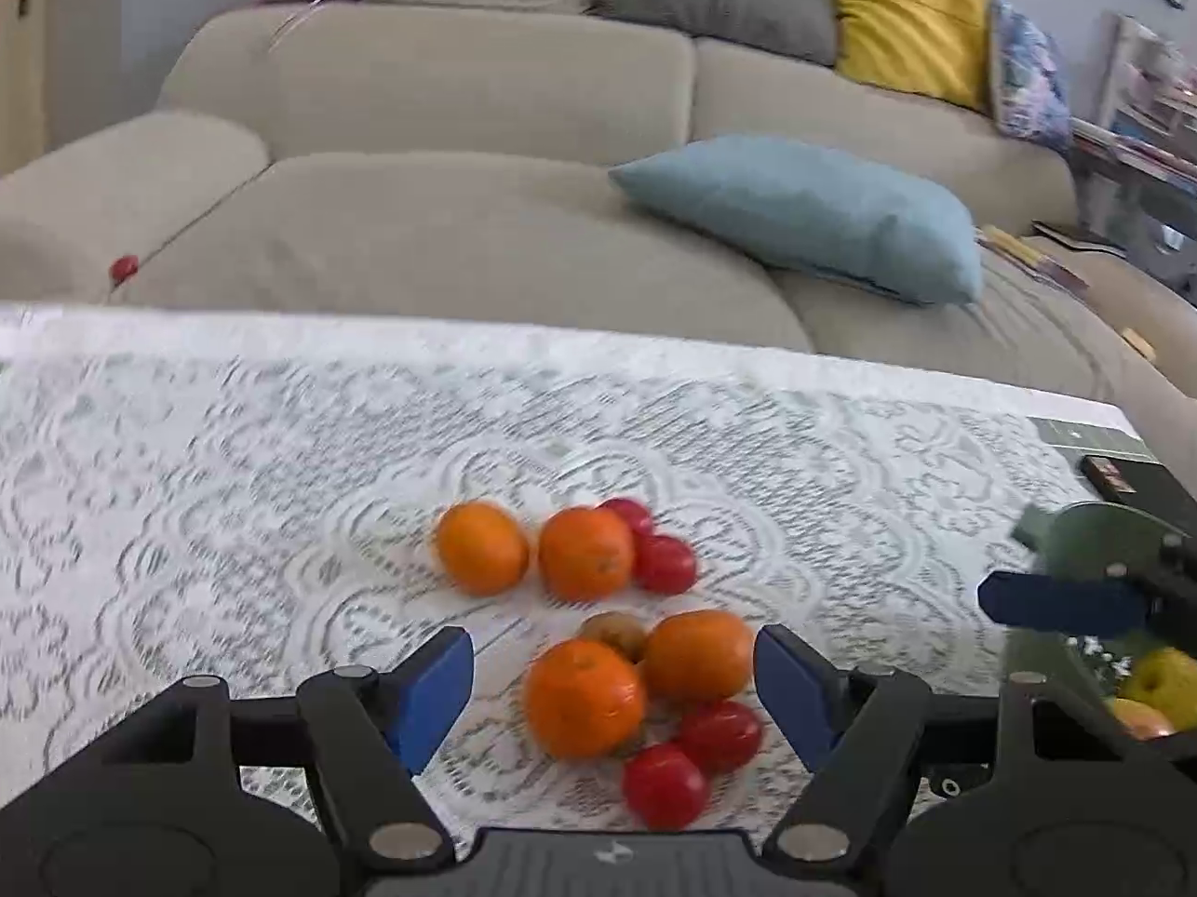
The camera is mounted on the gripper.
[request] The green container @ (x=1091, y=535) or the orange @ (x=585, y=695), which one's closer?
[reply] orange
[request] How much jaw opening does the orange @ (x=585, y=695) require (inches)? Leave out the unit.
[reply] 1.7
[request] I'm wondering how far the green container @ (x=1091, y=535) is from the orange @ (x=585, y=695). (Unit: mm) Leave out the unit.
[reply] 286
